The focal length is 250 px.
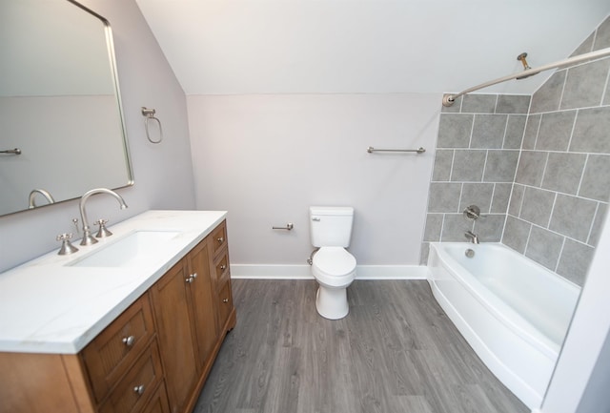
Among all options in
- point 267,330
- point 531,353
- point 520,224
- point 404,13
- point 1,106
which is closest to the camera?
point 1,106

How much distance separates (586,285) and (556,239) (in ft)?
3.75

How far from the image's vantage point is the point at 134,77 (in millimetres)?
1529

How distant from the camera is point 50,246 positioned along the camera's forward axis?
1.08 m

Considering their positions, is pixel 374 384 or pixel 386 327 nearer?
pixel 374 384

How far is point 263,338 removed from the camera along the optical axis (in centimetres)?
176

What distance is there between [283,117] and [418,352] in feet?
6.58

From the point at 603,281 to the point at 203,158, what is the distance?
251 centimetres

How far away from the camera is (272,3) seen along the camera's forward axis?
60.1 inches

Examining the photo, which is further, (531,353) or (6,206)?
(531,353)

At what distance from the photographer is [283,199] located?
231cm

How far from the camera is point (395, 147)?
2.19 metres

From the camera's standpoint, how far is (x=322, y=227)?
2176mm

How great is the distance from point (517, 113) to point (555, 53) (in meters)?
0.45

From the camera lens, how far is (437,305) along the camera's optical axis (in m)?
2.11

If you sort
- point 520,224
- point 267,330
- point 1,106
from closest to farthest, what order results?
point 1,106
point 267,330
point 520,224

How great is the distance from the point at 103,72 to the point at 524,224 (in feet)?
10.4

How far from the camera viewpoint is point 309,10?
5.12 feet

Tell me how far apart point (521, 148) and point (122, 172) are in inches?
120

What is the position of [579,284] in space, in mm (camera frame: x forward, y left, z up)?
(1725, -1884, -537)

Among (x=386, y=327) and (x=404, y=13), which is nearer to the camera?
(x=404, y=13)

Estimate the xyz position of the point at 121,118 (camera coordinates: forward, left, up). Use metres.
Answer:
(1.41, 1.03, 0.49)

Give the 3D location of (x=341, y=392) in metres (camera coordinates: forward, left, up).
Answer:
(1.39, -0.20, -1.03)
